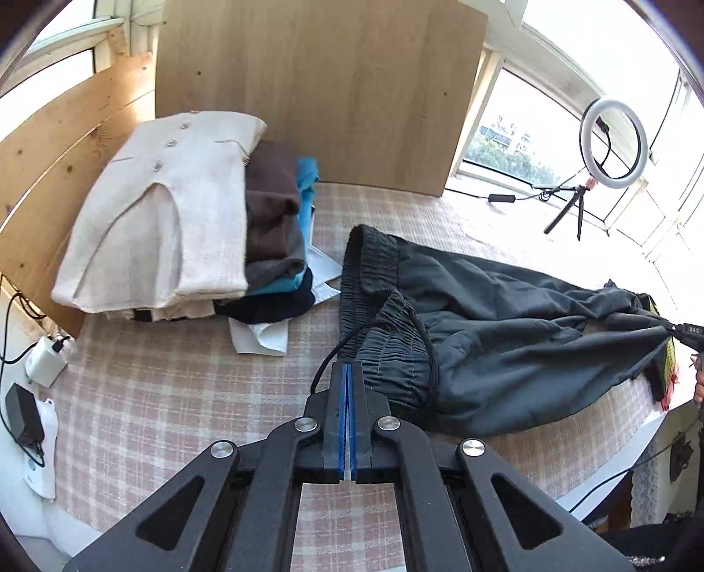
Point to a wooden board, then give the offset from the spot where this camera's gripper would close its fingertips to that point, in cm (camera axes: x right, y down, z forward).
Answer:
(317, 88), offset (-4.3, -34.5, 18.1)

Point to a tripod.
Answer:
[580,196]

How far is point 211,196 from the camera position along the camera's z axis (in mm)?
190

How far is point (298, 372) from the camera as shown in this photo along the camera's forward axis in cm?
24.9

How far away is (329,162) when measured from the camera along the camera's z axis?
0.400m

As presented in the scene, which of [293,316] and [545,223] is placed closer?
[293,316]

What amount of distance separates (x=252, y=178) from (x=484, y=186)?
54.8cm

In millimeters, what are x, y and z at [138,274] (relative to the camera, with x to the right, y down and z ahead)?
(-173, -20, 177)

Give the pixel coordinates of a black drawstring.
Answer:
[429, 352]

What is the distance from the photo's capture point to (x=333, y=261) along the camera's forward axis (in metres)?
0.321

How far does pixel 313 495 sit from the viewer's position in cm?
18.8

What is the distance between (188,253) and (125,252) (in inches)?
3.20

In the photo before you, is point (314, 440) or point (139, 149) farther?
point (139, 149)

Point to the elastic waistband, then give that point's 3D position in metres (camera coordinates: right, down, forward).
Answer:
(392, 352), at (0.030, 0.035, 0.175)

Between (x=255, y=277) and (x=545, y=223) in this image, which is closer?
(x=255, y=277)

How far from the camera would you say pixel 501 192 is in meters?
0.560

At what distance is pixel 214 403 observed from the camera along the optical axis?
0.216 m

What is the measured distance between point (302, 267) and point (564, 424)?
390mm

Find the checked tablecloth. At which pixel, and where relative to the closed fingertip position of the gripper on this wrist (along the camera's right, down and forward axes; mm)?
[167, 387], offset (-173, 52, 81)

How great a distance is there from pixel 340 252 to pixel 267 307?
135mm

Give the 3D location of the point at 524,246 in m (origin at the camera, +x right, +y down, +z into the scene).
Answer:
(0.352, -0.104, 0.449)

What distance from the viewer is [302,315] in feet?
0.930
